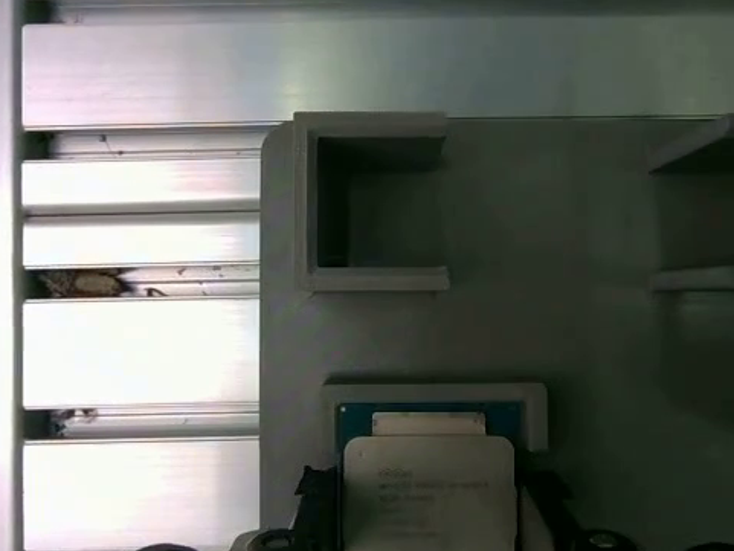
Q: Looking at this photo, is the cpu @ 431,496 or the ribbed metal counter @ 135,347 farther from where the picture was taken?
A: The ribbed metal counter is the more distant one.
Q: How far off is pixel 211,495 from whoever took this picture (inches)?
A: The camera is 6.8 in from pixel 211,495.
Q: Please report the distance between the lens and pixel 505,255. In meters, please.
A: It's 0.165 m away.
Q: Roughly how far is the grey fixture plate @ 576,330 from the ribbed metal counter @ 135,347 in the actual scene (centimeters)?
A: They're about 12.4 cm apart.
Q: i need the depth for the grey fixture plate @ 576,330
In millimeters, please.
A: It's roughly 165 mm from the lens.
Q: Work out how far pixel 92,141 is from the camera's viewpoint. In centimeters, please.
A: I'd estimate 17.7 cm.
